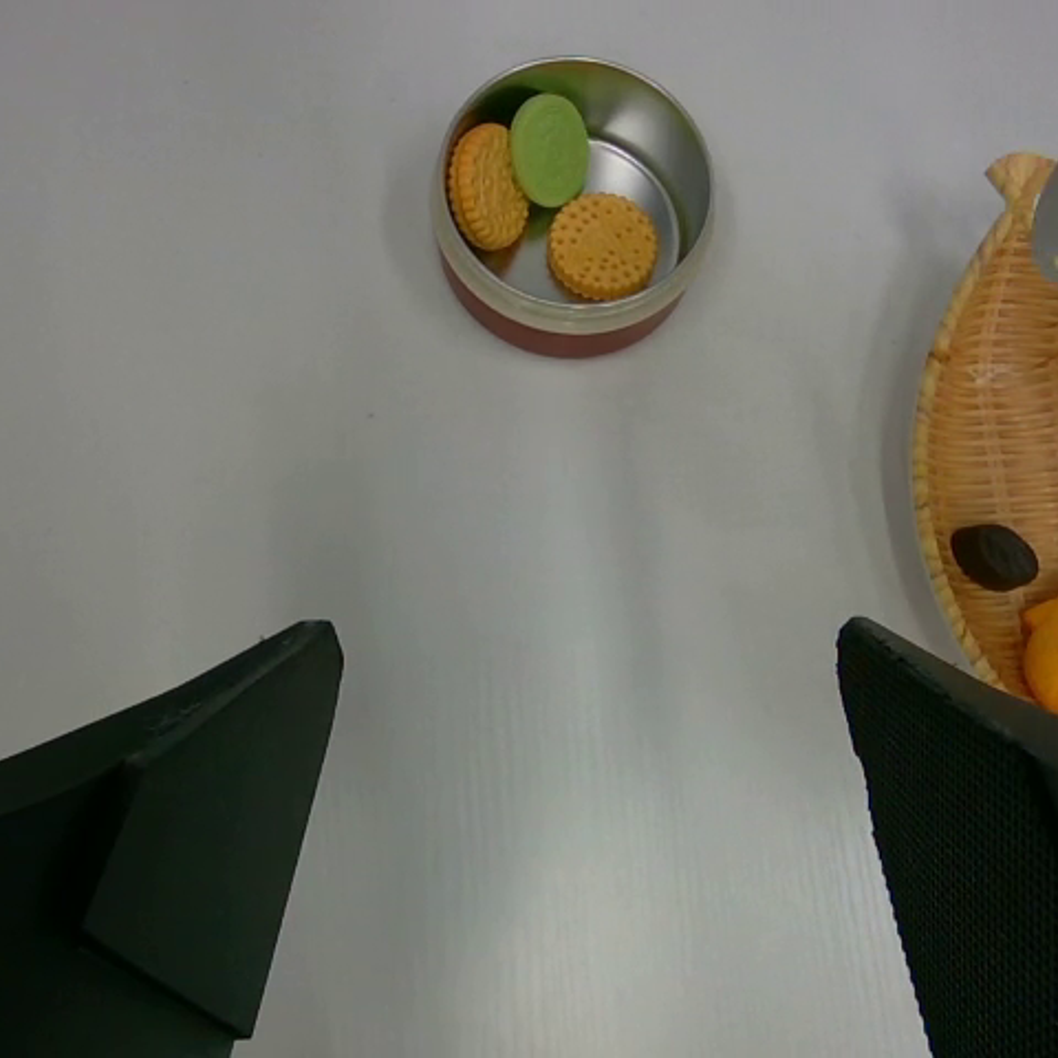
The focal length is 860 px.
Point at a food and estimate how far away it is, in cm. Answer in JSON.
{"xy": [600, 232], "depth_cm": 37.1}
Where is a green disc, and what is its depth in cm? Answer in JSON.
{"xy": [547, 131], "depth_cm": 35.8}
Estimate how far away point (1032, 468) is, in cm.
38.4
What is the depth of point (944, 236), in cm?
41.0
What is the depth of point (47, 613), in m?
0.341
